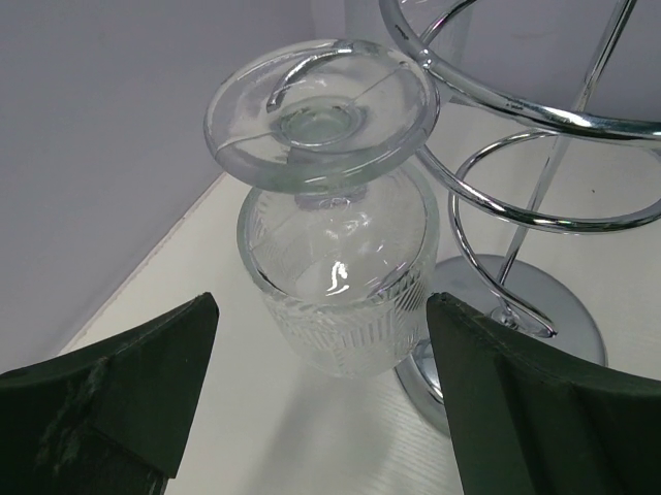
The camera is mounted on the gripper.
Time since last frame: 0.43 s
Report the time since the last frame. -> 0.43 s
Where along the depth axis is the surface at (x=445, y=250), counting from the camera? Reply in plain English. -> 355 mm, roughly.
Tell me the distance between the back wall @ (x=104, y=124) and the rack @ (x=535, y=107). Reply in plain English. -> About 314 mm apart.
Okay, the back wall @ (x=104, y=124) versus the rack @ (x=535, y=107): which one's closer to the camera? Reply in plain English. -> The rack is closer.
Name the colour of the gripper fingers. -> Black or very dark grey
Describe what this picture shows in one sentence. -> A stemmed clear glass hangs upside down from a shiny metal rack with curved loops and a round base on a white surface, with two dark gripper fingers in the foreground.
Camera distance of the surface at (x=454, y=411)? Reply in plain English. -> 116 mm from the camera.
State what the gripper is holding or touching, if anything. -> The gripper does not appear to be holding anything; its fingers are open.
